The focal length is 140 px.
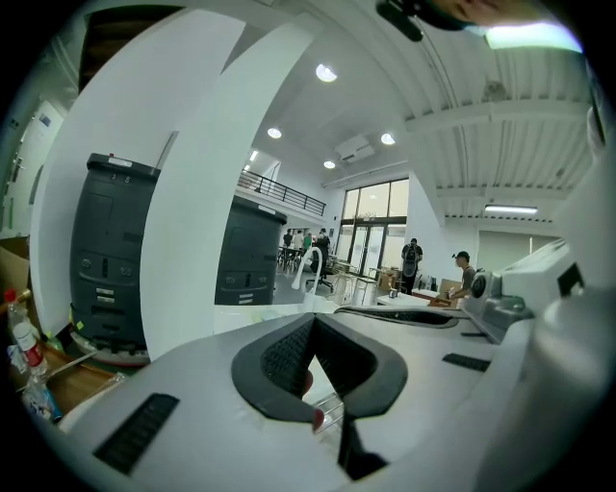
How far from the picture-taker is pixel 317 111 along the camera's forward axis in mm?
3454

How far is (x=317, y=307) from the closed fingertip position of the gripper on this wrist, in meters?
0.680

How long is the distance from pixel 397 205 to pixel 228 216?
598.7 centimetres

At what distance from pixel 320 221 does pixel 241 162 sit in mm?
7032

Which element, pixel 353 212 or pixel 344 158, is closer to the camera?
pixel 344 158

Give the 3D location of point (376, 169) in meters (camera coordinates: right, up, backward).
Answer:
(2.576, 2.962, -5.035)

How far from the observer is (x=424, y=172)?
1898 millimetres

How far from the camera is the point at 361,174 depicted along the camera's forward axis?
5584 millimetres

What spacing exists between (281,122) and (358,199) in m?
4.579

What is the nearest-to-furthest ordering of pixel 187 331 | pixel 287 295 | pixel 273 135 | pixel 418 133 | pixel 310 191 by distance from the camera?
1. pixel 187 331
2. pixel 418 133
3. pixel 287 295
4. pixel 273 135
5. pixel 310 191

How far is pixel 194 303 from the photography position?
0.316 metres

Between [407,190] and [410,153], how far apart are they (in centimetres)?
411.1

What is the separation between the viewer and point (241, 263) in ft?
2.644

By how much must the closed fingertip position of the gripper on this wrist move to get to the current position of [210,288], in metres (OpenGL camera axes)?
(-0.282, -0.067, -0.231)

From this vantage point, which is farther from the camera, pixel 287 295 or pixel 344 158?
pixel 344 158

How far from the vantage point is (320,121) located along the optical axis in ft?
12.472

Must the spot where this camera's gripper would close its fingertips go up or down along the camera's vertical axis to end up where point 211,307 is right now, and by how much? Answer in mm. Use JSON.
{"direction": "down", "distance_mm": 125}

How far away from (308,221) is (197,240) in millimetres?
6752

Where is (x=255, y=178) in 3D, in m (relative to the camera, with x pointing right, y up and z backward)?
(-2.254, 2.724, -5.398)

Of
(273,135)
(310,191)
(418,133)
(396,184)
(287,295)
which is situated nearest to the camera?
(418,133)

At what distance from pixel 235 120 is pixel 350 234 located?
6.576 meters

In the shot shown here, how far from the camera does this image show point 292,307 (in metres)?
0.718

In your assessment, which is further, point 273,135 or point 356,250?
point 356,250

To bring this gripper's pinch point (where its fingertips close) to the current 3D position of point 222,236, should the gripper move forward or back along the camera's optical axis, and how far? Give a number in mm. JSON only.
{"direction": "forward", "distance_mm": 243}

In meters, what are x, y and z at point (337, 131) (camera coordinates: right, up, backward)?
(0.882, 3.823, -4.093)

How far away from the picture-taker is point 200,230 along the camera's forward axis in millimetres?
318

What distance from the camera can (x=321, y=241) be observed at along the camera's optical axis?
11.328ft
